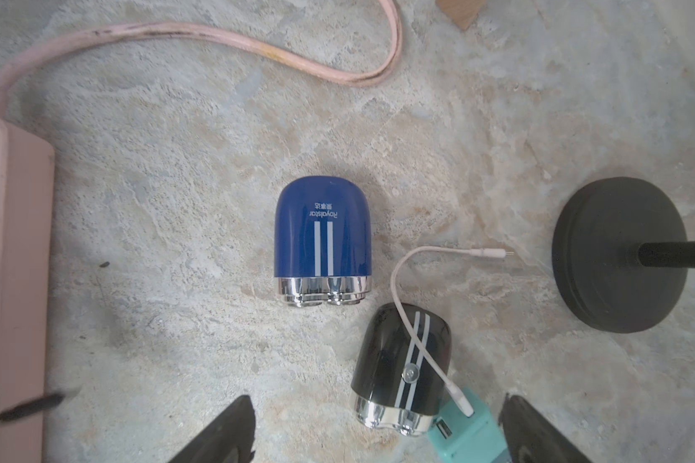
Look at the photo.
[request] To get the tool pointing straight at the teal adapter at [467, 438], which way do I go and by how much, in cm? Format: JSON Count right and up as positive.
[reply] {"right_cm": 5.2, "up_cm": -7.9}
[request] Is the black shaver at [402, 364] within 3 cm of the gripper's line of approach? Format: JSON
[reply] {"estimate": false}
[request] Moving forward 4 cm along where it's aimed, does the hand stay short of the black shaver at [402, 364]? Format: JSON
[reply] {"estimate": true}
